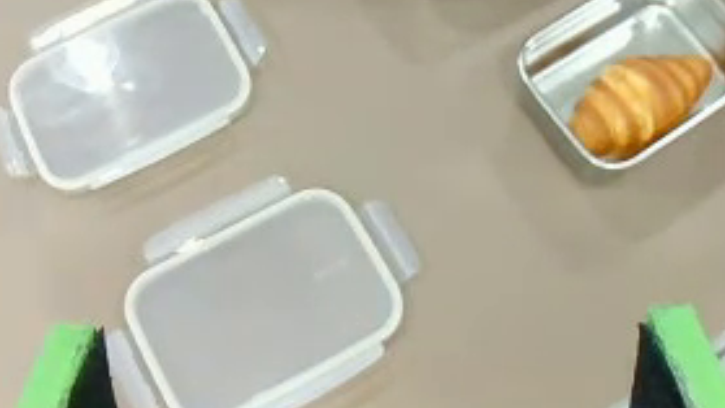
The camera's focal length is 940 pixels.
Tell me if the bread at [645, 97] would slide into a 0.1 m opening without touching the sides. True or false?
true
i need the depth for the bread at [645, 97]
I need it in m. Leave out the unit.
0.709
